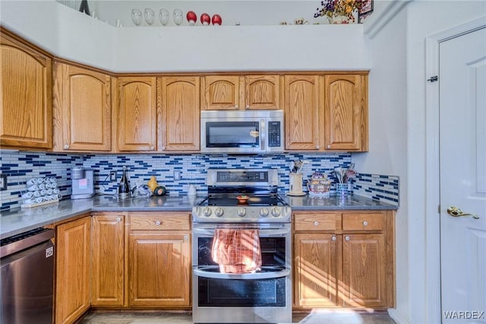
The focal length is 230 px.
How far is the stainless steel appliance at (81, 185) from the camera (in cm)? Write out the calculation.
Edges: (82, 167), (82, 198)
Real span ≈ 31.5 cm
Apparent span = 198 - 167 = 31 px
Depth = focal length · real span / apparent span = 230 · 31.5 / 31 = 233.7 cm
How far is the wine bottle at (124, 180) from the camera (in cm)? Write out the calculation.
Edges: (124, 165), (124, 198)
Real span ≈ 35.2 cm
Apparent span = 198 - 165 = 33 px
Depth = focal length · real span / apparent span = 230 · 35.2 / 33 = 245.3 cm
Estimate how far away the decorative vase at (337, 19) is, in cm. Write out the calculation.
Edges: (327, 20), (348, 20)
Real span ≈ 21.2 cm
Apparent span = 348 - 327 = 21 px
Depth = focal length · real span / apparent span = 230 · 21.2 / 21 = 232.2 cm
